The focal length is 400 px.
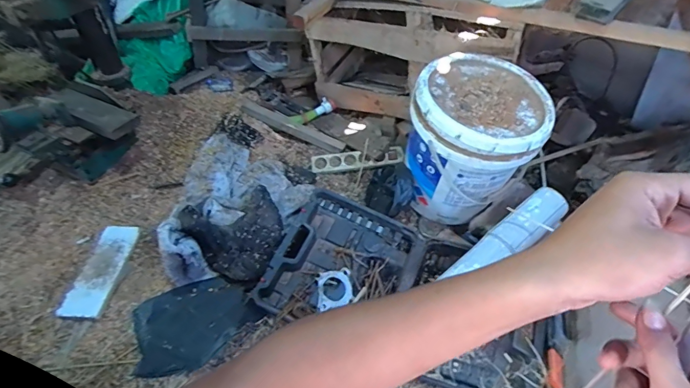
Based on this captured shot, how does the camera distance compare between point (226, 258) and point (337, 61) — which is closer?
point (226, 258)

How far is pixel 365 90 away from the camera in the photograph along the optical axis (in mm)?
1256

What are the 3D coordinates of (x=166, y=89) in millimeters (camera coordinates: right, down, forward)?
(-578, -339, 1323)

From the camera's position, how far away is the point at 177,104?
45.23 inches

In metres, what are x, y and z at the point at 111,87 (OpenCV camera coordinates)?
(-0.614, -0.282, 1.080)

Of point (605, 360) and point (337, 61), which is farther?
point (337, 61)

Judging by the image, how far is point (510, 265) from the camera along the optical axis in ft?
0.84

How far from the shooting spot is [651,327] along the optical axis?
0.889 feet

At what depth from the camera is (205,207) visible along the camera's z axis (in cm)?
92.5

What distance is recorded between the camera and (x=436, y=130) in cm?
82.4

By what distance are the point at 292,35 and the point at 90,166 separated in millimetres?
775

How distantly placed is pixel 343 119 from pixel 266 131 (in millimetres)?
256

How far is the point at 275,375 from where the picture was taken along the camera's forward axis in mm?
298

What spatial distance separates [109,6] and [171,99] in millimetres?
461

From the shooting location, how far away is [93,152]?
98.9 cm

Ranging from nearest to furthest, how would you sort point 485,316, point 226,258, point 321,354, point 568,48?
1. point 485,316
2. point 321,354
3. point 226,258
4. point 568,48

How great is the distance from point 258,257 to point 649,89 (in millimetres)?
1373

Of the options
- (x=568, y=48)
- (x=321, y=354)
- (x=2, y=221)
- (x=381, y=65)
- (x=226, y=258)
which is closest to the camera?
(x=321, y=354)

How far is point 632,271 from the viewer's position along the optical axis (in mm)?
219

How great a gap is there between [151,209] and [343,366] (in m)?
0.89

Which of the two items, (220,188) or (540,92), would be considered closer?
(540,92)

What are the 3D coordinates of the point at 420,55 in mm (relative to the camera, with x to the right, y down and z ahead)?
(202, -370, 1059)

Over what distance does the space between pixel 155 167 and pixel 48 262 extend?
0.32m
